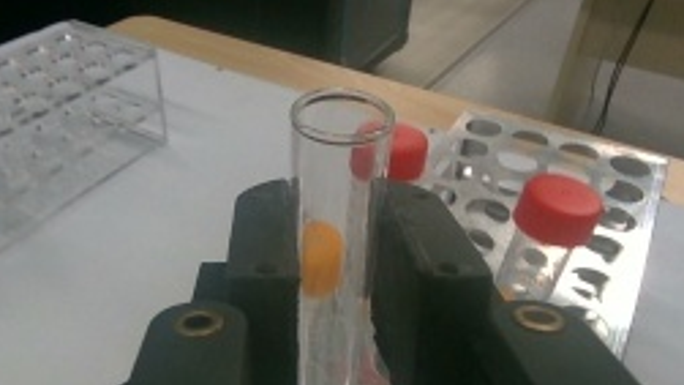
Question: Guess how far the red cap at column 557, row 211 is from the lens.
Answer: about 15 cm

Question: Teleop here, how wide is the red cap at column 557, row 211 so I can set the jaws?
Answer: about 2 cm

